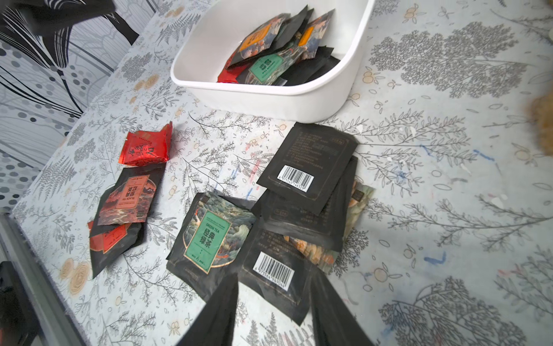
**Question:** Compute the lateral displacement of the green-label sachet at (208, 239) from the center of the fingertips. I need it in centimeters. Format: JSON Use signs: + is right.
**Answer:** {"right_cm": -7.1}

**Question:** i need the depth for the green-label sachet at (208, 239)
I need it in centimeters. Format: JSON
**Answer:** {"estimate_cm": 20.7}

